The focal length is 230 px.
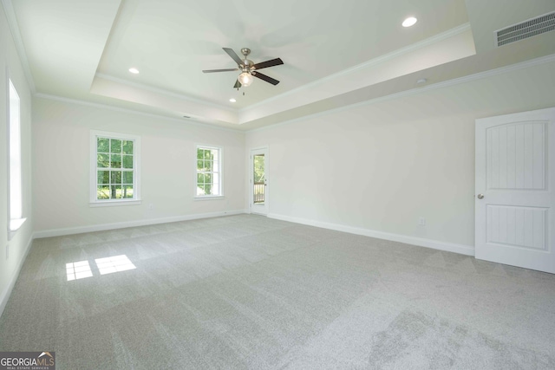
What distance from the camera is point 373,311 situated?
78.6 inches

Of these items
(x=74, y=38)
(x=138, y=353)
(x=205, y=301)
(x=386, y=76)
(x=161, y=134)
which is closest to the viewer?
(x=138, y=353)

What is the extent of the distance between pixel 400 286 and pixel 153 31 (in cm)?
420

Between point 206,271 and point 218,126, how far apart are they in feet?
15.7

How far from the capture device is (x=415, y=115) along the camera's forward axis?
4.02 meters

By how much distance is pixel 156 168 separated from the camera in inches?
224

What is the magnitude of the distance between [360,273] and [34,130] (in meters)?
5.98

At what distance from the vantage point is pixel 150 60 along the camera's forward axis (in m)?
3.67

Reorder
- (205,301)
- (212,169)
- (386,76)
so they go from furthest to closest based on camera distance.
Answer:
(212,169), (386,76), (205,301)

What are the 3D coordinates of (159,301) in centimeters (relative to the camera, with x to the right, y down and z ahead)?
(-109, 108, 214)

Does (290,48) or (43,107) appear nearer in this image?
(290,48)

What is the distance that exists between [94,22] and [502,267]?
562cm

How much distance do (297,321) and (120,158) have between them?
5.31m

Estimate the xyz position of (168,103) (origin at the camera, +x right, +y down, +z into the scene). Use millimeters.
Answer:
(-2397, -1796, 5125)

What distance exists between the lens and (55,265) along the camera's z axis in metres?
2.99

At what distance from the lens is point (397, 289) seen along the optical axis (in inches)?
94.3

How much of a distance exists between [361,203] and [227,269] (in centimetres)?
304

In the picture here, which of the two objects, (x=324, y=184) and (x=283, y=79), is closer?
(x=283, y=79)

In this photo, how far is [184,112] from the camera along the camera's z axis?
5367mm

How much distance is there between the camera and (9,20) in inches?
91.0

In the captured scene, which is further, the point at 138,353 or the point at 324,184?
the point at 324,184

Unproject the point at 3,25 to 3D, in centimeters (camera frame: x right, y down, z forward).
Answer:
(-254, -148, 216)

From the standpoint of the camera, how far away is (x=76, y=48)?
2.89 meters
